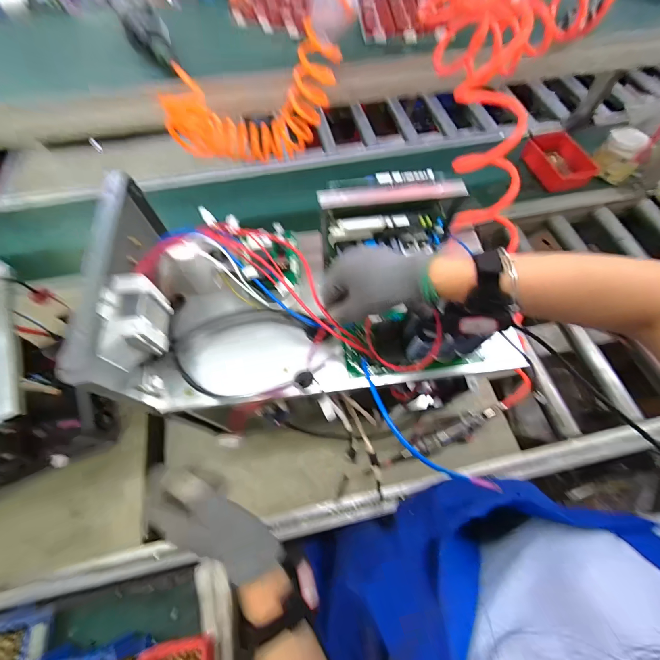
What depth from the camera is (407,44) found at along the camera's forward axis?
56.3cm

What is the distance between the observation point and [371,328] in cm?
45.1

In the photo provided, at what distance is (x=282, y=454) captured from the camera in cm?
63.3

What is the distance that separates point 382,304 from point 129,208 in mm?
371

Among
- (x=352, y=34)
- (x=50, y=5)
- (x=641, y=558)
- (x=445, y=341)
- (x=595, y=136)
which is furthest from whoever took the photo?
(x=595, y=136)

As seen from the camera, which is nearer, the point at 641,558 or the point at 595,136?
the point at 641,558

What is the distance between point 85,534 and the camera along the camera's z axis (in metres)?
0.578

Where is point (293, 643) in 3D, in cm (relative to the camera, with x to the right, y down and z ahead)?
(-3.6, 30.4, 30.3)

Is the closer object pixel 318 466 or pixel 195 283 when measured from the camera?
pixel 195 283

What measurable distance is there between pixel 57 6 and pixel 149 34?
0.684m

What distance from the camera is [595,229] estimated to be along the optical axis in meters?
1.021

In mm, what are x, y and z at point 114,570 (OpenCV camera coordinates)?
(-393, 438, 571)

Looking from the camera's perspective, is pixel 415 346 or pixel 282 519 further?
pixel 282 519

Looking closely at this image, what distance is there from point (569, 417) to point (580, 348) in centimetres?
19.8

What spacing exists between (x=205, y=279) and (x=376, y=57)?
20.80 inches

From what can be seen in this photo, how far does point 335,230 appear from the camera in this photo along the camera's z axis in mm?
410

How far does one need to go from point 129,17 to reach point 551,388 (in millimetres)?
1072

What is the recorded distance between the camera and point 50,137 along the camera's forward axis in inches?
39.56

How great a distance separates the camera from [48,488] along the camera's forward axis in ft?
1.951

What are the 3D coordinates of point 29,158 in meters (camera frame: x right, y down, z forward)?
(-0.967, -0.551, 1.007)

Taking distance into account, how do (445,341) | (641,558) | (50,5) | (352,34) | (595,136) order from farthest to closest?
(595,136)
(50,5)
(352,34)
(445,341)
(641,558)

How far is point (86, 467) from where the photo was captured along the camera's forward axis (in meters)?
0.613

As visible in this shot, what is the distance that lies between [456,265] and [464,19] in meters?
0.376
